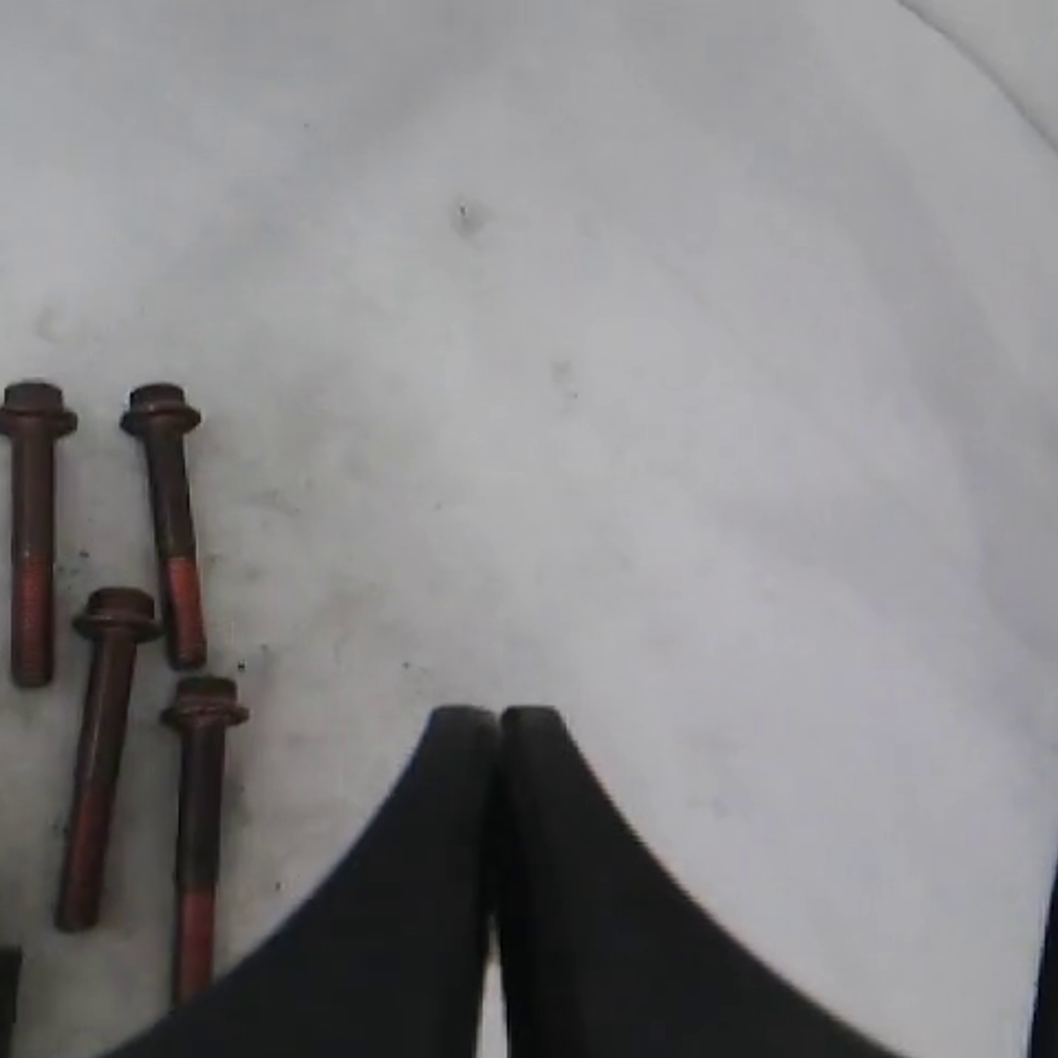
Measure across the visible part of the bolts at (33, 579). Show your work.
True size ≈ 7.6 cm
Edges: (33, 382), (33, 688)
Apparent size = 688 - 382 = 306 px
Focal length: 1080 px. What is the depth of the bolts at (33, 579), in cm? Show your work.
Depth = focal length * true size / apparent size = 1080 * 7.6 / 306 = 26.8 cm
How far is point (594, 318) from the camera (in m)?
0.381
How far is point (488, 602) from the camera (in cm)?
31.3
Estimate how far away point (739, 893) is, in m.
0.306
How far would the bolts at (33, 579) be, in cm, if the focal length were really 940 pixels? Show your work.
Depth = focal length * true size / apparent size = 940 * 7.6 / 306 = 23.3 cm
